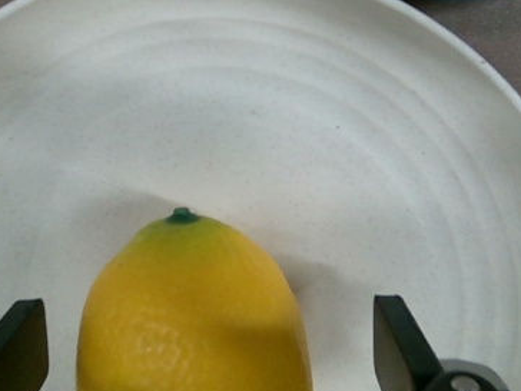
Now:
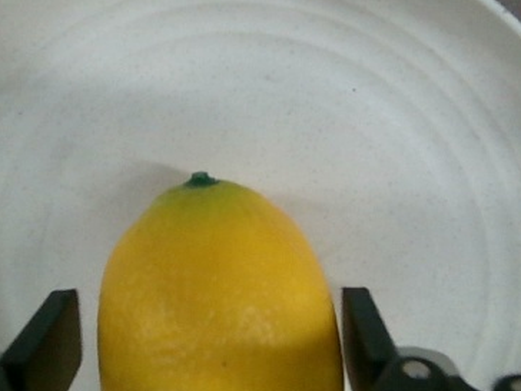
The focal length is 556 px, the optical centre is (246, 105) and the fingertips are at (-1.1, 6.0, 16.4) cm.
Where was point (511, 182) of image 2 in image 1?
[488, 222]
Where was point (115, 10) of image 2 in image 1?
[106, 43]
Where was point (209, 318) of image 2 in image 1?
[183, 358]
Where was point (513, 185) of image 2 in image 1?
[489, 225]
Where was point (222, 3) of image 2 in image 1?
[211, 39]
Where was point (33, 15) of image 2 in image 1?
[26, 46]
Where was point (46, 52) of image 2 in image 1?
[38, 80]
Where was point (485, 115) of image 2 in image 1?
[465, 156]
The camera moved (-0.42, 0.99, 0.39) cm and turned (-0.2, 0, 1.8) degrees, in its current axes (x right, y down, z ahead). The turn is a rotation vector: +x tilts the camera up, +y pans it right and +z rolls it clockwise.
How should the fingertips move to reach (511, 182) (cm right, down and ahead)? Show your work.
In image 1: (488, 222)
Lens distortion: small
Corrected for the turn = (488, 222) rotated by (0.2, 0, -1.8) degrees = (491, 212)
Disparity in y = 212 - 182 = 30 px
Pixels from centre = 212 - 105 = 107 px
Depth = (focal length × move down - pixels from centre × move ahead) / disparity = (556 × 0.99 - 107 × 0.39) / 30 = (550.44 - 41.73) / 30 = 508.71 / 30 = 17.0 cm
Right of the camera = (x - centre x) × depth / focal length = (511 - 246) × 17.0 / 556 = 8.1 cm
Down from the camera = (y - centre y) × depth / focal length = (182 - 105) × 17.0 / 556 = 2.4 cm
Offset = (right, down, depth) - fingertips = (8.1, 2.4, 17.0) - (-1.1, 6.0, 16.4) = (9.2, -3.6, 0.6) cm
Between the fingers? no
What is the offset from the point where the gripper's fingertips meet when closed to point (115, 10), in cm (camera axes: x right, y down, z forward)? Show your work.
In image 1: (106, 43)
Lens distortion: small
Corrected for the turn = (106, 43) rotated by (0.2, 0, -1.8) degrees = (104, 45)
Disparity in y = 45 - 10 = 35 px
Pixels from centre = 45 - 105 = -60 px
Depth = (focal length × move down - pixels from centre × move ahead) / disparity = (556 × 0.99 - (-60) × 0.39) / 35 = (550.44 - (-23.4)) / 35 = 573.84 / 35 = 16.4 cm
Right of the camera = (x - centre x) × depth / focal length = (115 - 246) × 16.4 / 556 = -3.9 cm
Down from the camera = (y - centre y) × depth / focal length = (10 - 105) × 16.4 / 556 = -2.8 cm
Offset = (right, down, depth) - fingertips = (-3.9, -2.8, 16.4) - (-1.1, 6.0, 16.4) = (-2.8, -8.8, 0.0) cm
Between the fingers? no
